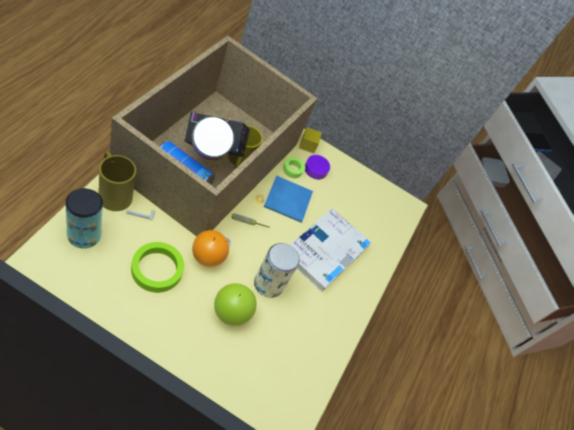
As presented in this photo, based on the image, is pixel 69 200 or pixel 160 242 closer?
pixel 69 200

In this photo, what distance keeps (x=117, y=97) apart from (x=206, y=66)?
1.02 meters

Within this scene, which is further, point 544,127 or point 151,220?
point 544,127

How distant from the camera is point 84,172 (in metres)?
2.04

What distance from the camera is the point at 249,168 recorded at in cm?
122.3

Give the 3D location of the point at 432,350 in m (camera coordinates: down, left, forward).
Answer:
(0.465, -0.499, 2.040)

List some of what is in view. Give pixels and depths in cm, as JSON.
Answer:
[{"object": "can", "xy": [213, 138], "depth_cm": 121.1}]

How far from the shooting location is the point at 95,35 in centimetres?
241.1

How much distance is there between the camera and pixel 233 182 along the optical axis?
1178mm

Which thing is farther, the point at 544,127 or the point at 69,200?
the point at 544,127

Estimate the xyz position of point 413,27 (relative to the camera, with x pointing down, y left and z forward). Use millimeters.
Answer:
(-442, -296, 1403)

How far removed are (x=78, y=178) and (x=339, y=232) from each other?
3.543 ft

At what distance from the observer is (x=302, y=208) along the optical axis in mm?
1376

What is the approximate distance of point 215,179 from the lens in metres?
1.36

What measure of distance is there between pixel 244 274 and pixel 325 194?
12.13 inches

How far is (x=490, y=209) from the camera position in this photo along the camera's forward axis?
2.00 meters

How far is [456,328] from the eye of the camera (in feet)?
6.95

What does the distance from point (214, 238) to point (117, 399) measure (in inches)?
16.11
